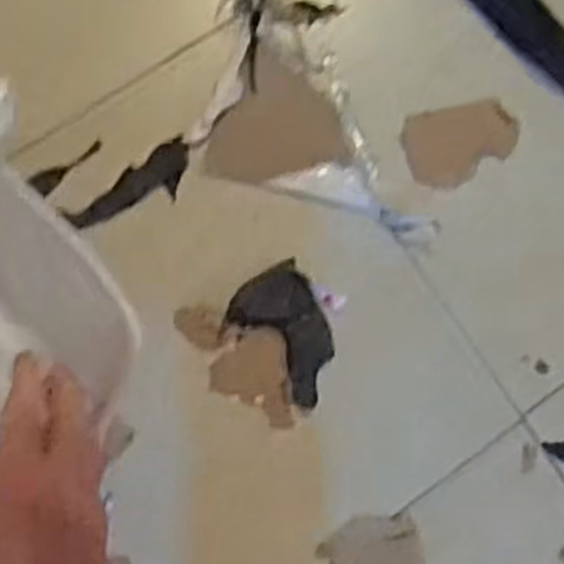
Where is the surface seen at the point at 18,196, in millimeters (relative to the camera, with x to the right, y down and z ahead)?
(-147, -47, 542)

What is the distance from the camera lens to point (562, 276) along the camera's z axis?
1214mm

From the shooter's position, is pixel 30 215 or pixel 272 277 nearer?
pixel 30 215

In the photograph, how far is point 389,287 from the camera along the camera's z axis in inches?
45.93

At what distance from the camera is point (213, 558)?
109.8 cm

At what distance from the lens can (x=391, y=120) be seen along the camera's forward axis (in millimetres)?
1212

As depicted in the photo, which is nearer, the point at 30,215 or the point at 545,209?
the point at 30,215

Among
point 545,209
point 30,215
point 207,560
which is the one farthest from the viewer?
point 545,209

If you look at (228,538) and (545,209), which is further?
(545,209)

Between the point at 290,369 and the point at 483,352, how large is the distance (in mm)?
241

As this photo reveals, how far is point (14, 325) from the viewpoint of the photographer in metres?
0.57

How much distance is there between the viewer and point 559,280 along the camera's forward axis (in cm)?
121.3

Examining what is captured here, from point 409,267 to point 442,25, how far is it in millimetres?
318

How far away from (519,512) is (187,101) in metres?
0.64

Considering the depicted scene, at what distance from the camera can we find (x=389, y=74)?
1230mm

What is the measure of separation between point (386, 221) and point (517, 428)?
0.30m

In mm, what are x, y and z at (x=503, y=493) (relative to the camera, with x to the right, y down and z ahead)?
(271, 258, 1157)

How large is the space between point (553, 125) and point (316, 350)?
0.42 metres

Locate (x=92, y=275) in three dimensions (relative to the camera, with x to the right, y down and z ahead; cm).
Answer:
(-10.7, -0.4, 54.6)

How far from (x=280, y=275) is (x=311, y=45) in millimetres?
306

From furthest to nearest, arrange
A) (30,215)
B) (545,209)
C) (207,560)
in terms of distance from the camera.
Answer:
(545,209) > (207,560) > (30,215)

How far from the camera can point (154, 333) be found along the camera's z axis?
1.12m

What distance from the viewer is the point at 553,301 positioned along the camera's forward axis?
1.20 metres
